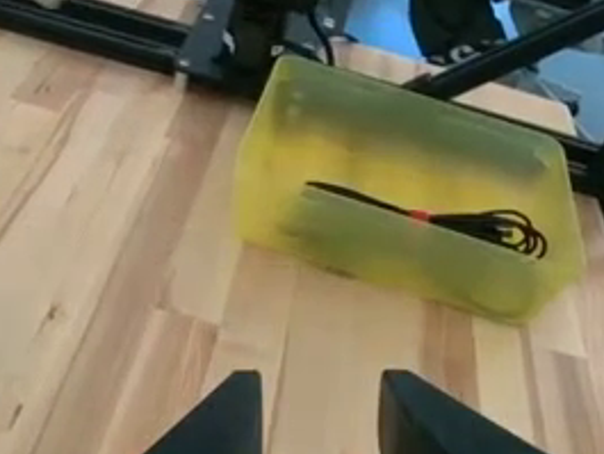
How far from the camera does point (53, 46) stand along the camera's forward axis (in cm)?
69.3

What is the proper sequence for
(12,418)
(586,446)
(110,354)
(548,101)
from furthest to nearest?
(548,101), (586,446), (110,354), (12,418)

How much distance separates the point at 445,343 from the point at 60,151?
32.7 cm

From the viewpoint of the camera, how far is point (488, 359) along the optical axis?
52.1 cm

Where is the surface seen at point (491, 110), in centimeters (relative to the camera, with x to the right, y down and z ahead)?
(19.5, -12.0, 79.3)

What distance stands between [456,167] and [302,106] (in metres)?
0.150

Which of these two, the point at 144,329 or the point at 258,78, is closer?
the point at 144,329

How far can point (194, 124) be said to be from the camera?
25.79 inches

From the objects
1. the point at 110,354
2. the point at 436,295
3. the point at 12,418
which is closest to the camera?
the point at 12,418

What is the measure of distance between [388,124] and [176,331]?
310 millimetres

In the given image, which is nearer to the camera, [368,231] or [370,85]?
[368,231]

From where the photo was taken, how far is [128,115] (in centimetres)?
63.8

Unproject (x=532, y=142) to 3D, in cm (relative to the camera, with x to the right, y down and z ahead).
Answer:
(20.2, -7.3, 67.3)

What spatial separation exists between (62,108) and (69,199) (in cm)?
12.3

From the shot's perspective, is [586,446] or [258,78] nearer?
[586,446]

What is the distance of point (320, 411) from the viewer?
44.6cm

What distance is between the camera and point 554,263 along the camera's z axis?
20.62 inches

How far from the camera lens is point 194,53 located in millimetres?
703

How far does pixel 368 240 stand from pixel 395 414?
43.8cm

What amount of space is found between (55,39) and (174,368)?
1.307 ft

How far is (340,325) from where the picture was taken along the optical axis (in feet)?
1.669

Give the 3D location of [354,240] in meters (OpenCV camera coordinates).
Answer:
(0.036, 0.010, 0.533)

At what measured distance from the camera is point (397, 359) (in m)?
0.497
